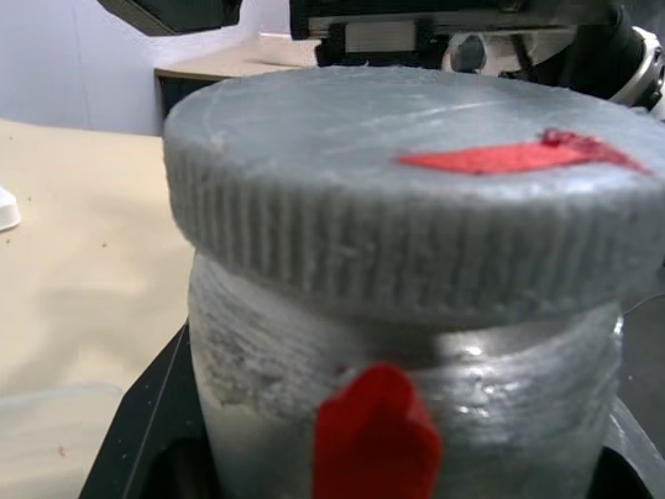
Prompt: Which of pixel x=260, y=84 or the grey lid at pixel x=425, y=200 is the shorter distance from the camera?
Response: the grey lid at pixel x=425, y=200

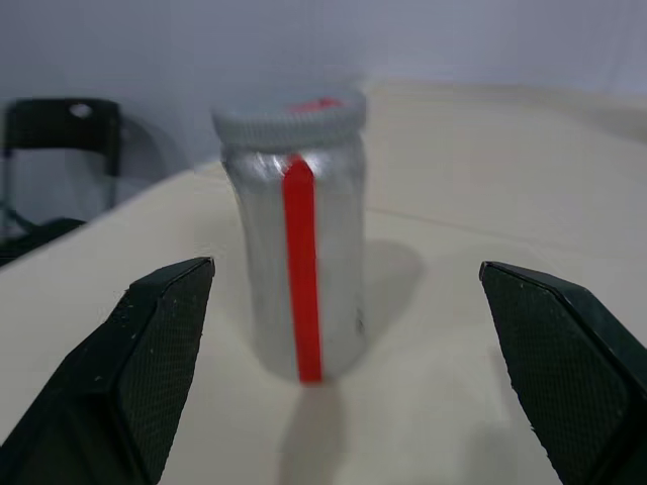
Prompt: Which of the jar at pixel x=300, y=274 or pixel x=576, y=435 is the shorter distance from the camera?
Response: pixel x=576, y=435

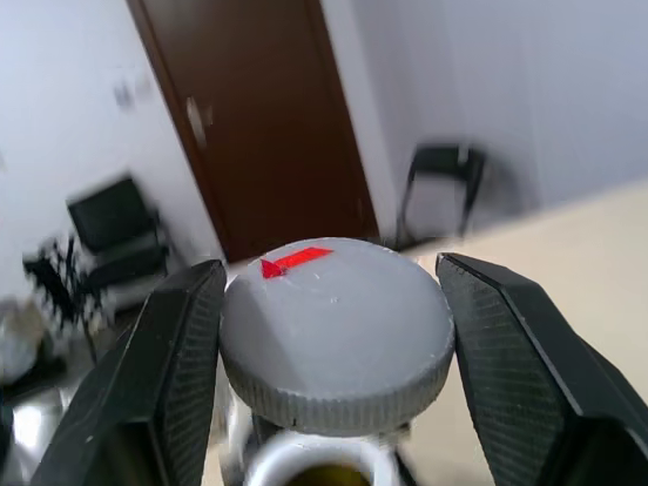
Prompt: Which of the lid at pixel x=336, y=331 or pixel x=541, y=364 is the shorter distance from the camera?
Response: pixel x=541, y=364

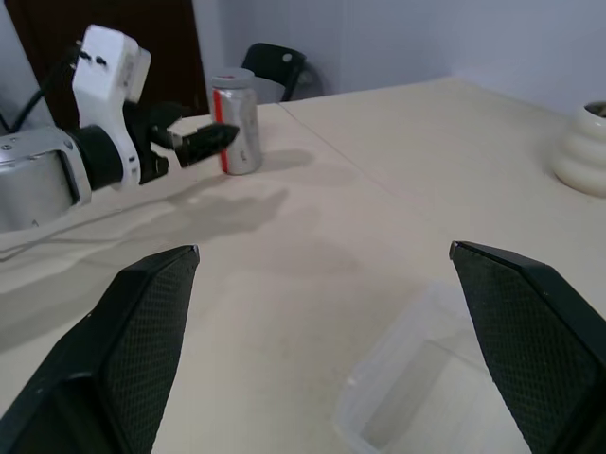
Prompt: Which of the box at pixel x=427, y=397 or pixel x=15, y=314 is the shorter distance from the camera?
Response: the box at pixel x=427, y=397

